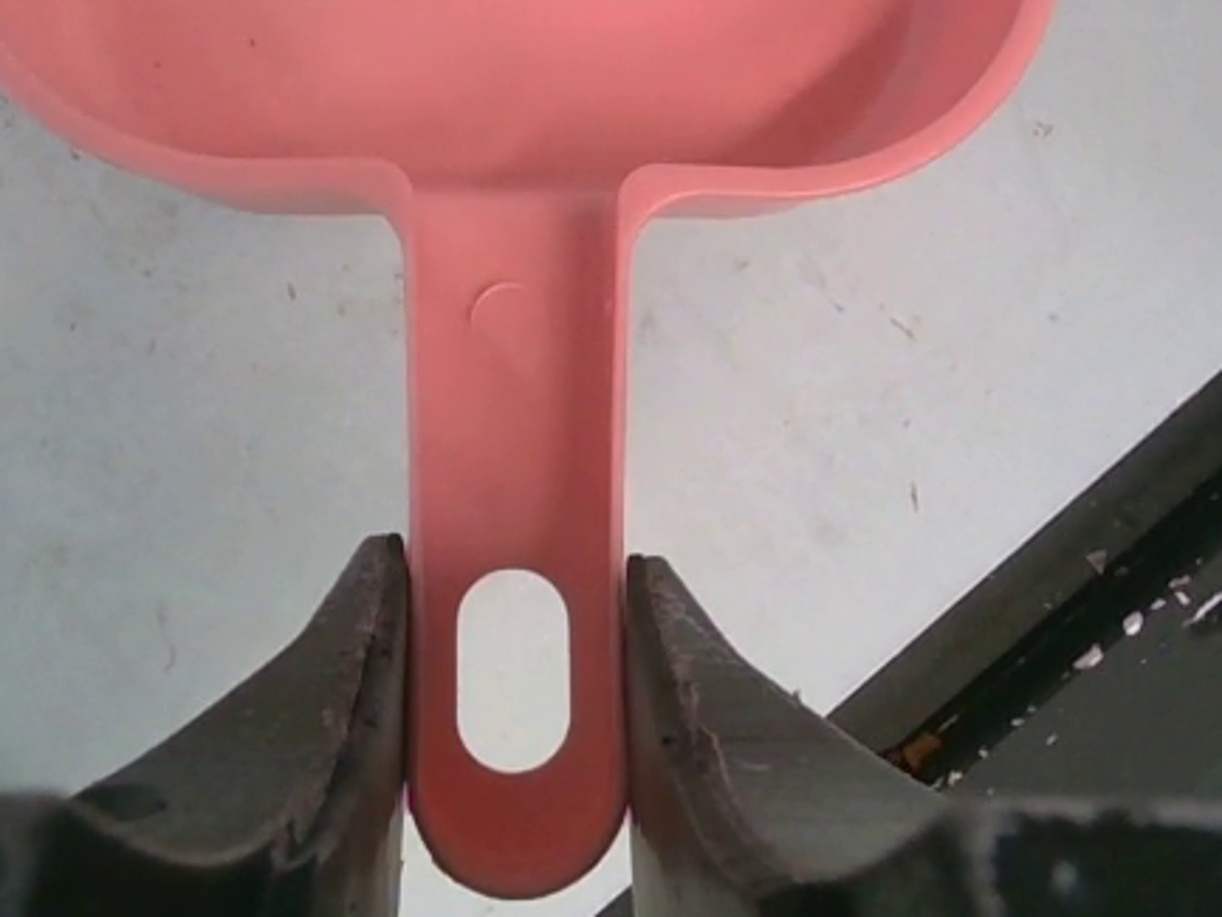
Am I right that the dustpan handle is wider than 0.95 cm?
Yes

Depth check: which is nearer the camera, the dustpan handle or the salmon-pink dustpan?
The dustpan handle

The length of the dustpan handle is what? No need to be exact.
8 cm

